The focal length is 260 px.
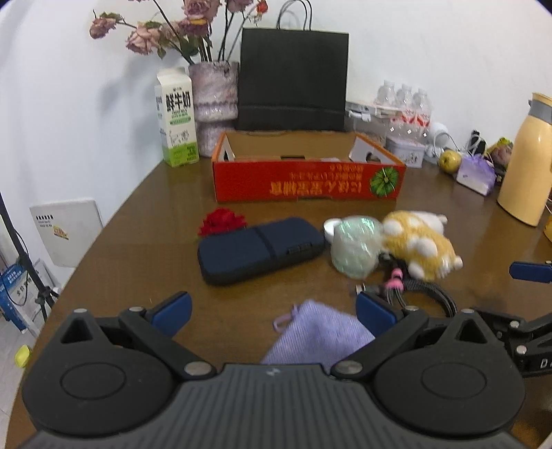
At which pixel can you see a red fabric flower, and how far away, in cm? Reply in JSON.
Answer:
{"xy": [222, 222], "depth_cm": 30.0}

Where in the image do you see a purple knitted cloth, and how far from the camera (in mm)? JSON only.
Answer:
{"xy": [317, 336], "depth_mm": 199}

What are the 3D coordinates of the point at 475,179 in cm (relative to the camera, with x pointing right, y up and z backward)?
(52.0, 13.0, -50.7)

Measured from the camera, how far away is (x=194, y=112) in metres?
0.539

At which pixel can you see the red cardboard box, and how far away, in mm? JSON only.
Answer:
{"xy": [307, 179], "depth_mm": 397}

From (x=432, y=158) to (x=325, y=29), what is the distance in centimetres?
50.5

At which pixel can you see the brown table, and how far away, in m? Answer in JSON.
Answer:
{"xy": [145, 221], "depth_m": 0.365}

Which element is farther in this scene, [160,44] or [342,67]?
[342,67]

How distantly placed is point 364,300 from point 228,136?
1.707 ft

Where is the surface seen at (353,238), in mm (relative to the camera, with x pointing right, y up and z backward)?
(80, -8, -251)

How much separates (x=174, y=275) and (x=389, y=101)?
2.367 feet

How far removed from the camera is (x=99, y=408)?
36 mm

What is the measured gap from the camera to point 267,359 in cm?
18.4

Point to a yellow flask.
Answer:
(526, 159)

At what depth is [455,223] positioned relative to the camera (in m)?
0.378

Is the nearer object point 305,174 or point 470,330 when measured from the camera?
point 470,330

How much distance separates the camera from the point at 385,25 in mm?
509

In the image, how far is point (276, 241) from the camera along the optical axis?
27.6cm

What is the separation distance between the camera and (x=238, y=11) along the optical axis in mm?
380

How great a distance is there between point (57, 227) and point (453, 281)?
4.133 ft

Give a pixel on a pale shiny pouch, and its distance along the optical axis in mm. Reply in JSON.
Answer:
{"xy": [355, 247], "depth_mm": 250}

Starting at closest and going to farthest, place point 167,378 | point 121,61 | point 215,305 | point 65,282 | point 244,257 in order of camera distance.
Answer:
point 167,378, point 215,305, point 244,257, point 121,61, point 65,282

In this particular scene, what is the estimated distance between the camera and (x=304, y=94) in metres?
0.541
